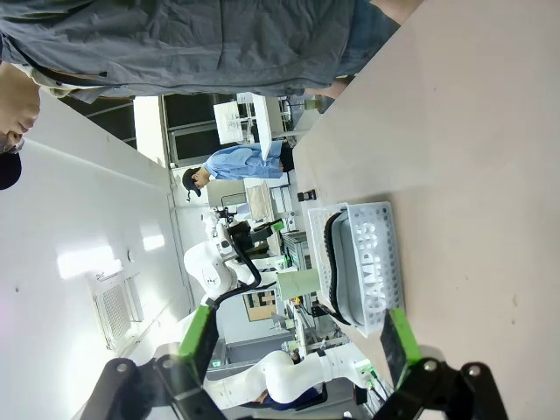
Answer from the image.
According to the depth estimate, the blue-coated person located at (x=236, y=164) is 2.17 m from the camera.
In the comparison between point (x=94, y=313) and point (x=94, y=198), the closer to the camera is point (x=94, y=313).
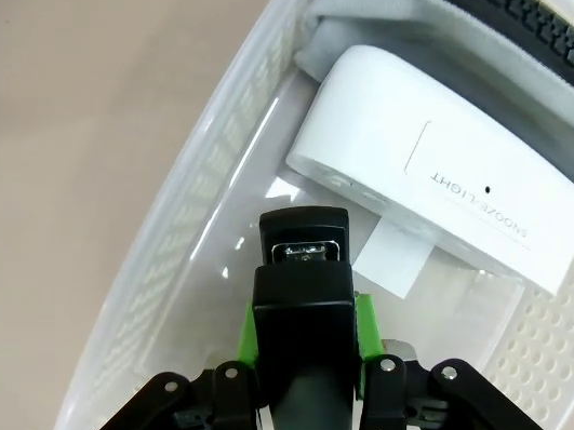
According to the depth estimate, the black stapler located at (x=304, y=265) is 0.12 m from the camera.
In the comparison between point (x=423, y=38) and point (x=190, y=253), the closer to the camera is point (x=423, y=38).
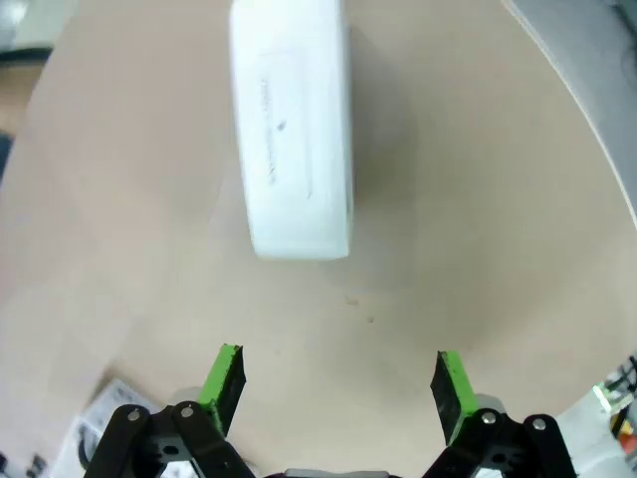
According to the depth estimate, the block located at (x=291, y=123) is 0.15 m from the camera.
